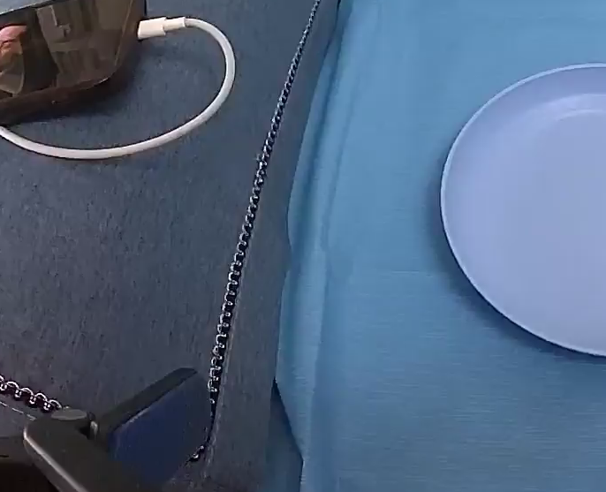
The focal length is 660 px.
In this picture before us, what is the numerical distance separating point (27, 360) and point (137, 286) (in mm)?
61

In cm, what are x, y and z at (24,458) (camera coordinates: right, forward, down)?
(-4.5, 9.4, 3.3)

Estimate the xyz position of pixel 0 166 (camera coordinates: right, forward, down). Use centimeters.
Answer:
(-13.9, 27.5, -3.4)

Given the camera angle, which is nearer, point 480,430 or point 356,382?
point 480,430

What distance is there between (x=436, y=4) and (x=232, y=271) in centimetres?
28.5

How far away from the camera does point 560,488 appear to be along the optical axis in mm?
283

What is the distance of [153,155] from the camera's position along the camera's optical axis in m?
0.30

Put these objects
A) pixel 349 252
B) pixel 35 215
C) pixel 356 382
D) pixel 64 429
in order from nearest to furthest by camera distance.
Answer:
pixel 64 429 → pixel 35 215 → pixel 356 382 → pixel 349 252

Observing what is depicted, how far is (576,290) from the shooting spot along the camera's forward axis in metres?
0.33

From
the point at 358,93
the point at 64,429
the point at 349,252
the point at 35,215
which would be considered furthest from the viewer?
the point at 358,93

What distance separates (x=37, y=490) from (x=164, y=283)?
0.668 ft

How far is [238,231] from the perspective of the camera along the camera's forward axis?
35.5 centimetres

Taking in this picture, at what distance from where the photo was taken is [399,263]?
0.37m

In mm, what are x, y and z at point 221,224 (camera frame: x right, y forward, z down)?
(-43, 341, -11)

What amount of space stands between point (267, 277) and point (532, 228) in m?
0.15

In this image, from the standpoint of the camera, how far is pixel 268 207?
38.4 cm

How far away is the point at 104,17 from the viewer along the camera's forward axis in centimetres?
29.7

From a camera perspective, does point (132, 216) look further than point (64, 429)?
Yes

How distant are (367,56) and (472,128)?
0.404ft

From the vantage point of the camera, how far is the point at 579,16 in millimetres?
441

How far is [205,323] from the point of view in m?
0.32

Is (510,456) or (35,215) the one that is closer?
(35,215)

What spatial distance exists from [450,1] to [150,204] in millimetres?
316
